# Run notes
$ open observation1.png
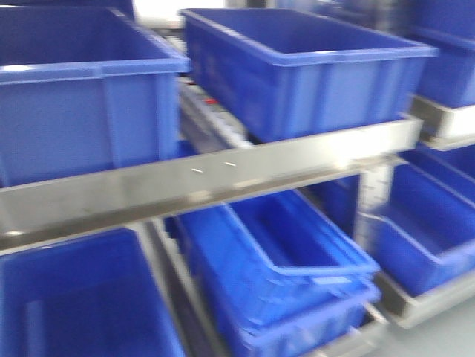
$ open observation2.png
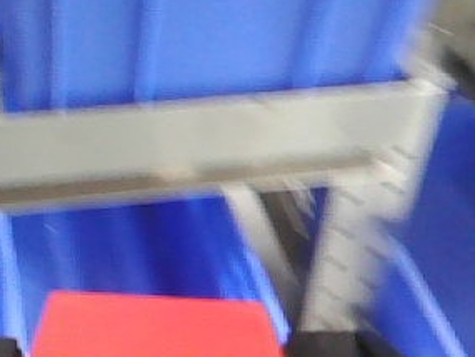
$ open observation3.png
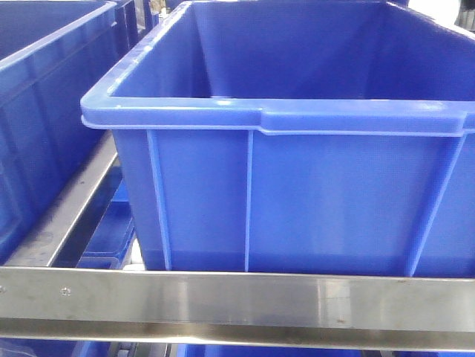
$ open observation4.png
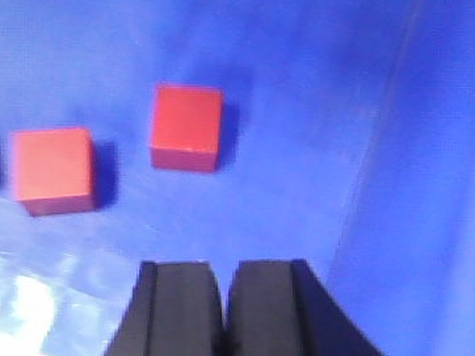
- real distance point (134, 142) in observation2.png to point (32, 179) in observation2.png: 10.5 cm
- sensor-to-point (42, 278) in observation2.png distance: 111.0 cm
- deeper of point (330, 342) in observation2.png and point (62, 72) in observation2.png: point (62, 72) in observation2.png
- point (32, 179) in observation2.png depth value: 70.3 cm
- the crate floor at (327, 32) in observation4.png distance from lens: 41.8 cm
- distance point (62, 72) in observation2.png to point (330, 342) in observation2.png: 53.3 cm
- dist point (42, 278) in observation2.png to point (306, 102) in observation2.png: 55.5 cm
